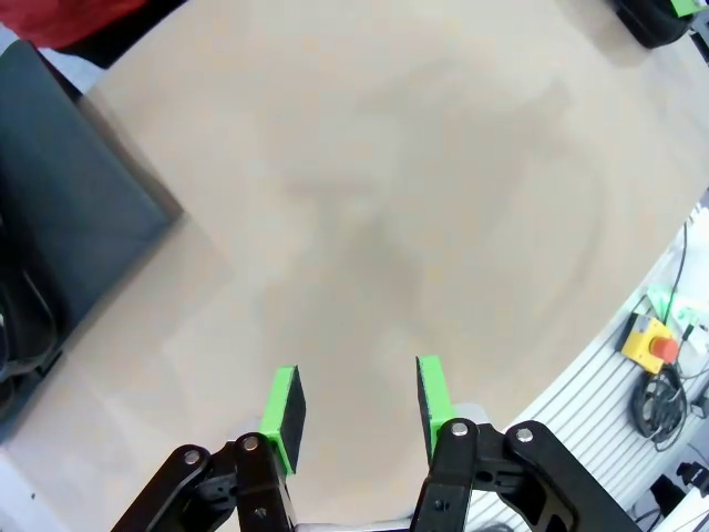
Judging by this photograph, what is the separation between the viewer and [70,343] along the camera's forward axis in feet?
1.202

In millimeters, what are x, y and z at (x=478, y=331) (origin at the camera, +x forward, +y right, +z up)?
(402, 126, -62)

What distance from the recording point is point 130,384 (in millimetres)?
376

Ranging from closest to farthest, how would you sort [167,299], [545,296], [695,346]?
[167,299]
[545,296]
[695,346]

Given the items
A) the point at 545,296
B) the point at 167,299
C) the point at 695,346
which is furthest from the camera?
the point at 695,346

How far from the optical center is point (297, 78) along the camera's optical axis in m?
0.365

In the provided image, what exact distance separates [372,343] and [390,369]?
1.34 inches

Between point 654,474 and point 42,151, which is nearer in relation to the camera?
point 42,151

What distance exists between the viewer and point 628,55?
0.390 m

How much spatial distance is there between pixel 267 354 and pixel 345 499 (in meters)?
0.193

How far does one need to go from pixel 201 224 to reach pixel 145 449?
0.865 ft

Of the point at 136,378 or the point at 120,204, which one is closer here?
the point at 120,204

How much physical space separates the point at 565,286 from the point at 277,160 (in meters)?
0.334

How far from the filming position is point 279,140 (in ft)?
1.211

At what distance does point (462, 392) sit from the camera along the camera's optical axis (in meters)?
0.406

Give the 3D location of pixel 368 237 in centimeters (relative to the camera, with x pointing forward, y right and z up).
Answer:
(38.4, 1.1, 3.3)

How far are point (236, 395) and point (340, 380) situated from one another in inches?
4.27

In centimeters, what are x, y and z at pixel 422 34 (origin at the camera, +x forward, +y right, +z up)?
(37.0, 7.0, 25.1)

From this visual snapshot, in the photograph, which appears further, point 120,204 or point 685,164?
point 685,164

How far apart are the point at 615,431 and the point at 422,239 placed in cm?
55.5

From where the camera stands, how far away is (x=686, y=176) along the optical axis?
16.20 inches

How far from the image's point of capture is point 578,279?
40.7 cm

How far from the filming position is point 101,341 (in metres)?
0.370
